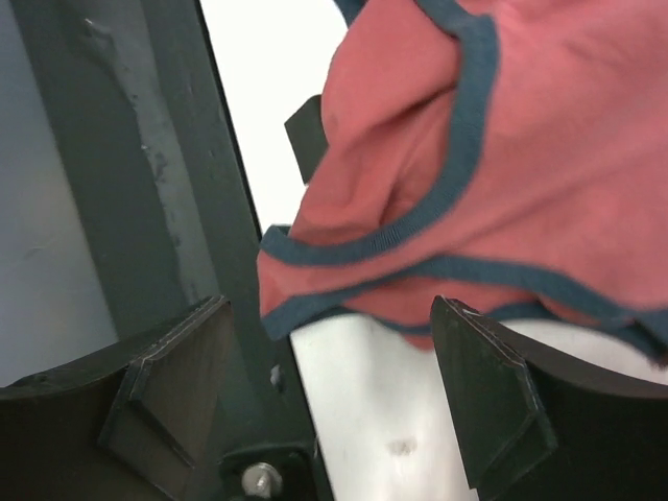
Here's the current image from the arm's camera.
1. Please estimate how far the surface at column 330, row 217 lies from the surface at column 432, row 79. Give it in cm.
about 8.1 centimeters
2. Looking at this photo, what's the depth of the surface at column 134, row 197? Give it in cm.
about 28.9 centimeters
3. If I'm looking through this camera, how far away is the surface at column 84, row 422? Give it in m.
about 0.063 meters
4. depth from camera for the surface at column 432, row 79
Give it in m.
about 0.188 meters
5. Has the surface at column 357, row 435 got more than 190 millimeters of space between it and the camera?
yes
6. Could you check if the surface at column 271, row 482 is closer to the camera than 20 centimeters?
no
